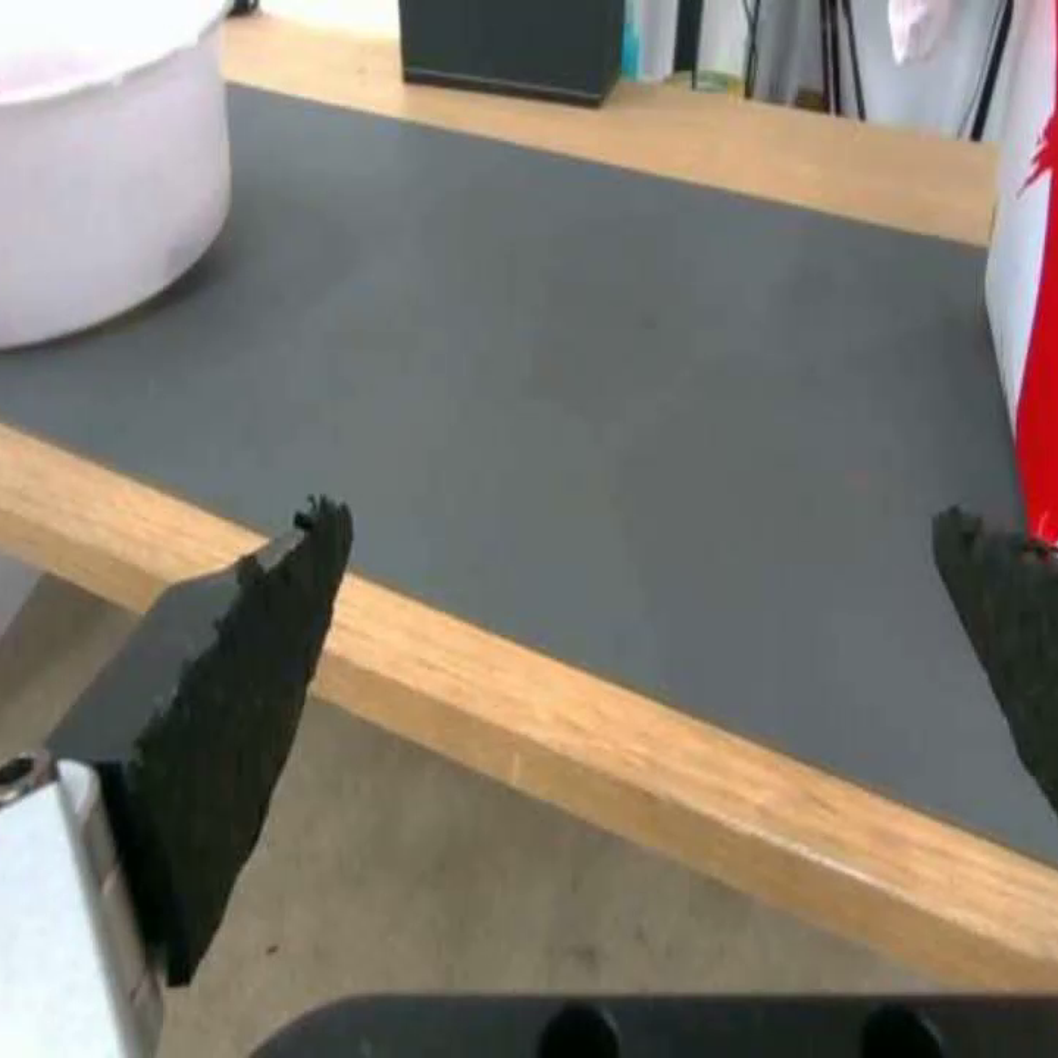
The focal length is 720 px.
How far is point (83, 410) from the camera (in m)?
0.322
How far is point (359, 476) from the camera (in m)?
0.300
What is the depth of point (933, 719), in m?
0.232
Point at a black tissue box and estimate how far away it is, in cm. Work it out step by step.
Location: (544, 49)
Edge pixels: (401, 52), (620, 52)
Size in the image = 620 − 401 = 219 px
Actual size ≈ 21.5 cm
Depth = focal length × actual size / size in the image = 720 × 21.5 / 219 = 70.7 cm
